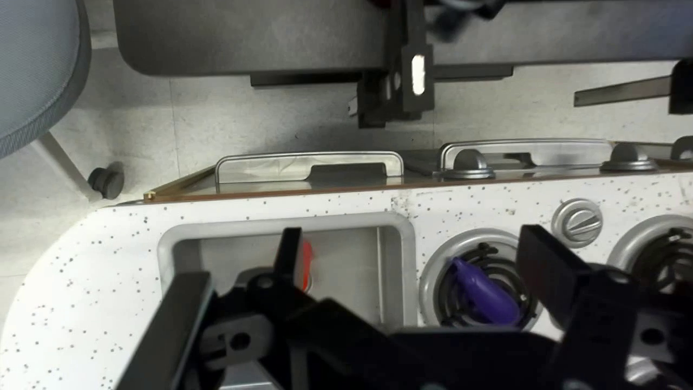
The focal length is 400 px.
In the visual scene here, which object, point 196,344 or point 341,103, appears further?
point 341,103

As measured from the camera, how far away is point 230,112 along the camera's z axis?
926 mm

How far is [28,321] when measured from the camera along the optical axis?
0.385 meters

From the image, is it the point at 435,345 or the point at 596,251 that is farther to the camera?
the point at 596,251

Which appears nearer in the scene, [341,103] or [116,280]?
[116,280]

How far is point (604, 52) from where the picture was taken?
0.247 metres

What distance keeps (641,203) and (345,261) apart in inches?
12.44

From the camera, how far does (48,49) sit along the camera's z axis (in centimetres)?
46.8

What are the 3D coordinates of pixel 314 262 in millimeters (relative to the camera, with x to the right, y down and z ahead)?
(-37, 79, 467)

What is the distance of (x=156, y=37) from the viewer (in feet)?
0.760

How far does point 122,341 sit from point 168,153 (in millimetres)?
627

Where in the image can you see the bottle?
(307, 265)

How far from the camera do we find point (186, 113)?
3.022 feet

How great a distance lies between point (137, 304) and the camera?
0.391 meters

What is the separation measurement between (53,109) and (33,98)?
0.022 m

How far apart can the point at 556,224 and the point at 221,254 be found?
0.361 m

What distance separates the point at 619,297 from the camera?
10.7cm

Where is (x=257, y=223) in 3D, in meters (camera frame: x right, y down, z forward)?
(-0.086, 0.027, 0.386)
